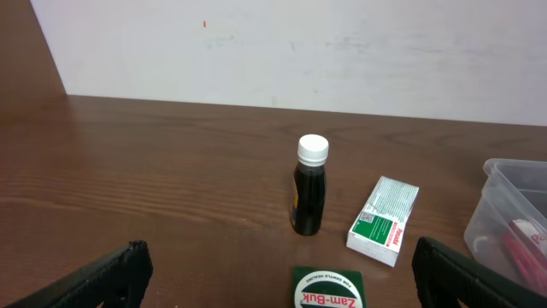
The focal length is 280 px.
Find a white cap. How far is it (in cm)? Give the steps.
Position in the image: (312, 144)
Endpoints: (311, 166), (315, 135)
Span in pixels = sqrt((315 - 311)^2 + (166 - 135)^2) = 31 px
True span ≈ 3.2 cm
Depth = focal length * true span / span in pixels = 280 * 3.2 / 31 = 28.9 cm
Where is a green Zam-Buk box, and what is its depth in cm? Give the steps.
Position in the image: (326, 287)
Endpoints: (292, 287), (363, 287)
Span in pixels = 363 - 292 = 71 px
True span ≈ 6.2 cm
Depth = focal length * true span / span in pixels = 280 * 6.2 / 71 = 24.5 cm
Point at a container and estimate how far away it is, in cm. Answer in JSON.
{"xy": [506, 234], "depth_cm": 24.9}
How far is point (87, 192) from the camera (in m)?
0.366
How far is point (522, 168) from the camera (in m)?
0.278
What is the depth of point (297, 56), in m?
0.555
